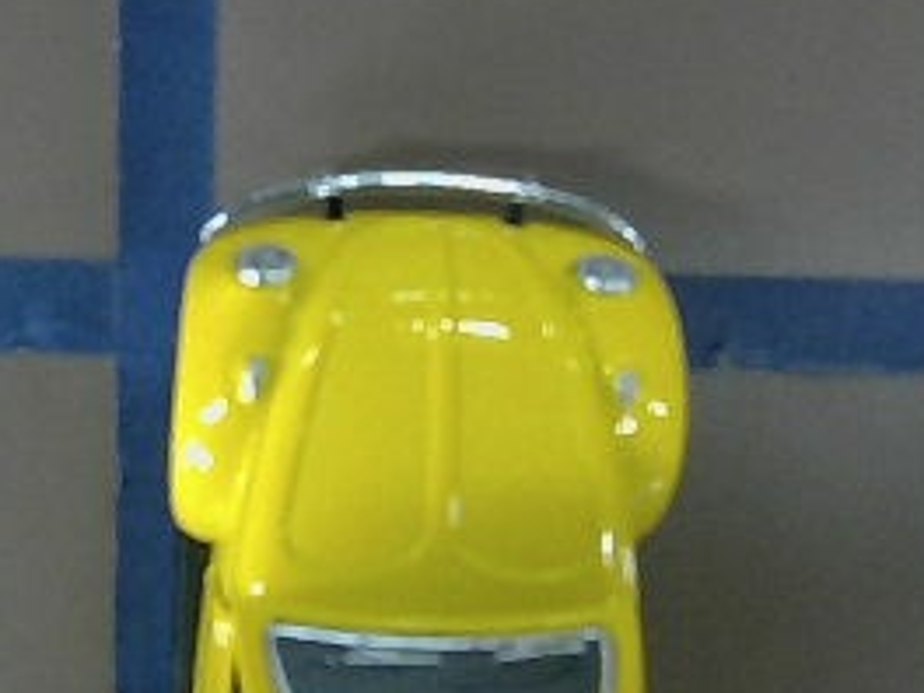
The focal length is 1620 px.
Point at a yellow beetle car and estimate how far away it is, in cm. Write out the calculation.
Position in the image: (432, 365)
Edge pixels: (194, 658), (642, 676)
Span in pixels = √((642 − 194)² + (676 − 658)²) = 448 px
Actual span ≈ 3.7 cm
Distance = focal length × actual span / span in pixels = 1620 × 3.7 / 448 = 13.4 cm
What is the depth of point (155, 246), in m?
0.165
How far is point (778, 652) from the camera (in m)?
0.173
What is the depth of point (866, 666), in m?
0.173
